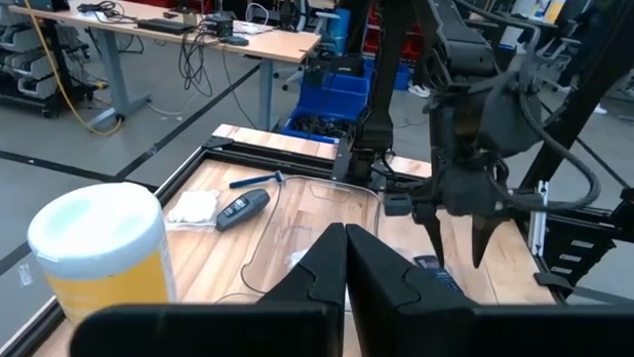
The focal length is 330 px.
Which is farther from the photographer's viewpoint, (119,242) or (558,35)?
(558,35)

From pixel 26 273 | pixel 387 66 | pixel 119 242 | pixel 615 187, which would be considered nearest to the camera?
pixel 119 242

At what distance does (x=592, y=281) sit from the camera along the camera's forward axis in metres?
1.83

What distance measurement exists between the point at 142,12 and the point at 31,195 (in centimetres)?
134.7

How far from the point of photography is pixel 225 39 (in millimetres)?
2033

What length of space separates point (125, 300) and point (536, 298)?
24.44 inches

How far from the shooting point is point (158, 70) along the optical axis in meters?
3.63

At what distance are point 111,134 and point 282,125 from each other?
1.32 m

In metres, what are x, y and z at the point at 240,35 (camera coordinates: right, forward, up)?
(-0.495, 2.149, 0.925)

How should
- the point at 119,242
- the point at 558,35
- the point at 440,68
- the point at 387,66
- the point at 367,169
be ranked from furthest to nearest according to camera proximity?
the point at 558,35, the point at 367,169, the point at 387,66, the point at 440,68, the point at 119,242

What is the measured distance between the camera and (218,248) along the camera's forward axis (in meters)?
0.57

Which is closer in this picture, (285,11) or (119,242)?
(119,242)

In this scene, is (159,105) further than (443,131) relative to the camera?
Yes

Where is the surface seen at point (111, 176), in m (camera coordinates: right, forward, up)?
(-1.281, 2.047, 0.009)

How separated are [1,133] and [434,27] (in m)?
2.95

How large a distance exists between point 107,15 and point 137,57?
6.579 feet

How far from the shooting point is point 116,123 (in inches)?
102.04

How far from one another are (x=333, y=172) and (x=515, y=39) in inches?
152.59

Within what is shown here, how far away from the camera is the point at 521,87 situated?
31.9cm

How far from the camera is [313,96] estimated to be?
2518 millimetres

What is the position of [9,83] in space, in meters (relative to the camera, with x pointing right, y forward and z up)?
(-2.299, 2.460, 0.710)

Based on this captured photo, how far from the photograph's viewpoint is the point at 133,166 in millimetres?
2172

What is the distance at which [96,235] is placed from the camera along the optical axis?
11.25 inches
